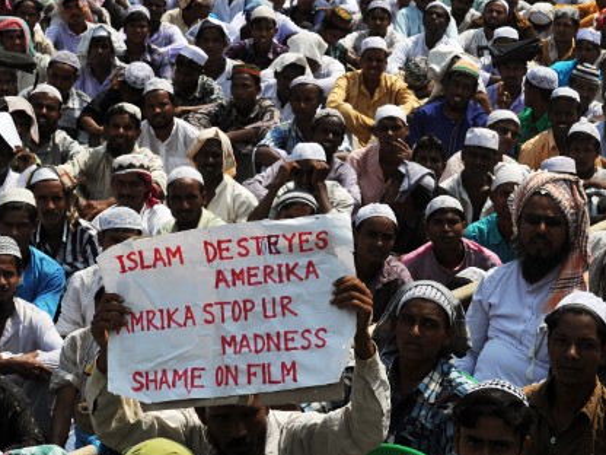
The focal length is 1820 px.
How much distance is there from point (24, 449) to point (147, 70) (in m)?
6.94

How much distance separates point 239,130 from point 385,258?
165 inches

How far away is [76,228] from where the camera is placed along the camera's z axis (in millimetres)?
10720

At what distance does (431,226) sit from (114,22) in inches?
326

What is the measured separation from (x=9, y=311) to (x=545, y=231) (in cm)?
272

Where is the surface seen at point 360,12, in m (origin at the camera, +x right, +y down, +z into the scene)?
(0.57, -2.15, 18.23)

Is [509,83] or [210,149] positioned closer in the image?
[210,149]

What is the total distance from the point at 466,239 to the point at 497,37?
6.09 metres

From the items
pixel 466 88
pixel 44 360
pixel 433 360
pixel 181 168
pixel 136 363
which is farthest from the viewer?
pixel 466 88

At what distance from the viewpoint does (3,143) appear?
11709mm

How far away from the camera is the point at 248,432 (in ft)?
20.7

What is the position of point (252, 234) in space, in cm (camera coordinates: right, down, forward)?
(-17, 2, 610)

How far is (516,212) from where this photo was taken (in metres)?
8.35

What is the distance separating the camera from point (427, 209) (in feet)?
33.1

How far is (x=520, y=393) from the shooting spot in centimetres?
617

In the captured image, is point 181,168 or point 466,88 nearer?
point 181,168

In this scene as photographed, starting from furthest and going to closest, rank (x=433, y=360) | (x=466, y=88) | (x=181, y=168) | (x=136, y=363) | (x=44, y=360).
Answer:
1. (x=466, y=88)
2. (x=181, y=168)
3. (x=44, y=360)
4. (x=433, y=360)
5. (x=136, y=363)

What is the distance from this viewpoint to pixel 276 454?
631 centimetres

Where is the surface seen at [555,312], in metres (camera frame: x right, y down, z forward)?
(0.95, 0.32, 6.89)

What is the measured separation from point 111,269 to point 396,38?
35.0 ft

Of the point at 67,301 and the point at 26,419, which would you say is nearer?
the point at 26,419

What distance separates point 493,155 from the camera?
11.7 m

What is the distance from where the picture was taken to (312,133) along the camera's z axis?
12242mm
